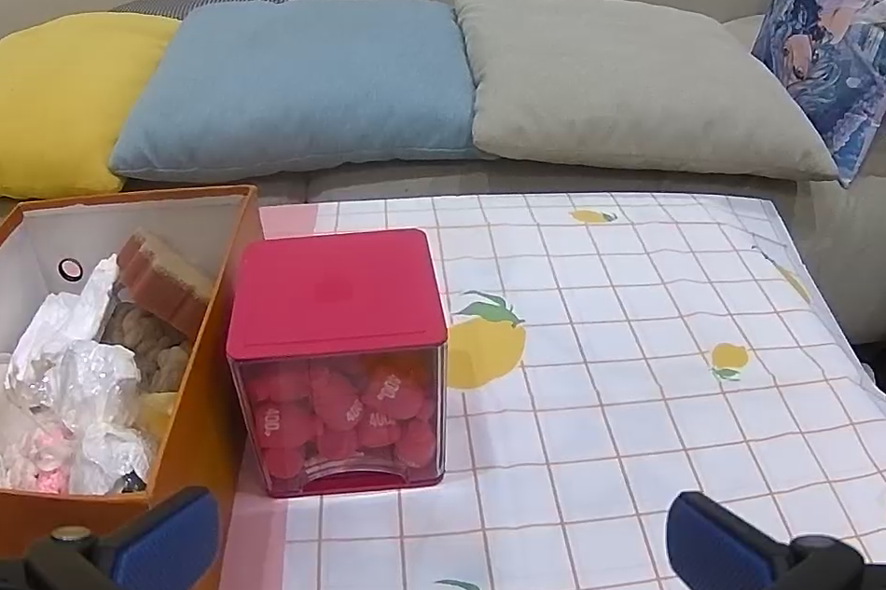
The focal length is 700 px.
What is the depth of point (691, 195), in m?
0.76
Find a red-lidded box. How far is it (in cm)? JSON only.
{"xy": [339, 322], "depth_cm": 38.3}
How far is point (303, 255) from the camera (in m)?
0.43
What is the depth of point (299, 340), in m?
0.37
